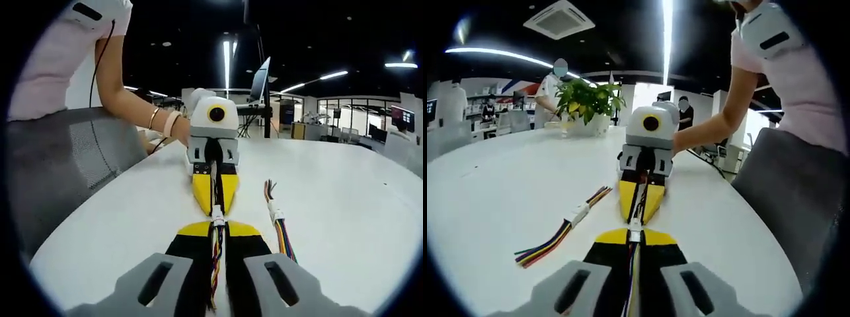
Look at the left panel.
Seen from the camera, the mated connectors at <217, 213> lie at a depth of 13.6 centimeters.
The z-distance from the camera to point <96, 169> is 20.3 centimeters.
The camera's distance to point <272, 160> comes out to 31.9 centimeters.
